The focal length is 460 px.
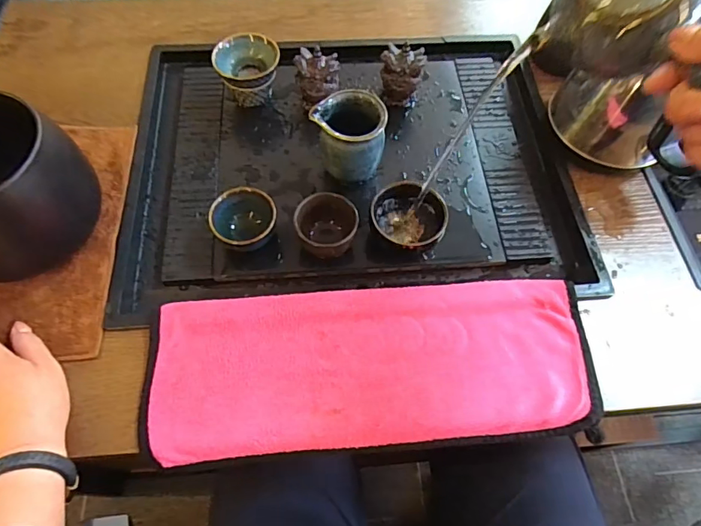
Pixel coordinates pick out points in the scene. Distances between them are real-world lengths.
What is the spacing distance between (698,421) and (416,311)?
2.783 feet

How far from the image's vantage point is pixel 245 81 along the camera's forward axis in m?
0.528

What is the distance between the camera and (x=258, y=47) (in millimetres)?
540

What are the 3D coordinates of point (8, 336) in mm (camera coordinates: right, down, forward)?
(-300, 65, 408)

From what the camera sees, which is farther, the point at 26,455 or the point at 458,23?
the point at 458,23

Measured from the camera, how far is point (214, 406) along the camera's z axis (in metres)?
0.388

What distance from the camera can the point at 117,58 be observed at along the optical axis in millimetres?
599

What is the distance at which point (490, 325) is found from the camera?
431 mm

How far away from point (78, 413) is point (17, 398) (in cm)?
4.7

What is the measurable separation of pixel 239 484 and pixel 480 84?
539mm

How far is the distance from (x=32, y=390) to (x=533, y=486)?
46.0cm

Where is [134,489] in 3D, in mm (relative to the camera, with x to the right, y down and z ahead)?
(-374, 392, 802)

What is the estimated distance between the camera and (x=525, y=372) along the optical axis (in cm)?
41.1

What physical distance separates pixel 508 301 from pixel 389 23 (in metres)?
0.438

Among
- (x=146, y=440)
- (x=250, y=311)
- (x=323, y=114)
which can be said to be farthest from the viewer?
(x=323, y=114)

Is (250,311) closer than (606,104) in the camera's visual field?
Yes

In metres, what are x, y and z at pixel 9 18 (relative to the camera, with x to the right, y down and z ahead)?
(-0.457, -0.327, 0.622)

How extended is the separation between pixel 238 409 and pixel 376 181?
0.918 ft

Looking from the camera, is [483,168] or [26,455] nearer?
[26,455]

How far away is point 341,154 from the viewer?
0.464 metres

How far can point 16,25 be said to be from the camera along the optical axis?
617mm

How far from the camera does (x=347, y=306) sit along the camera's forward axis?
430 mm

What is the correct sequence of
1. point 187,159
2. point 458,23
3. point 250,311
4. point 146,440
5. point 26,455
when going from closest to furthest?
point 26,455 → point 146,440 → point 250,311 → point 187,159 → point 458,23
